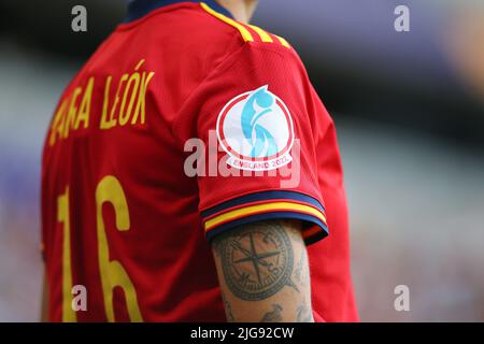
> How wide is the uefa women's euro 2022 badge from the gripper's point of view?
0.08 meters.
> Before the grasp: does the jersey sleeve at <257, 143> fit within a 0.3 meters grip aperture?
Yep.
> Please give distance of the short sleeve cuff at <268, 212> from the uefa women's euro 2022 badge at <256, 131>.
0.10 meters.
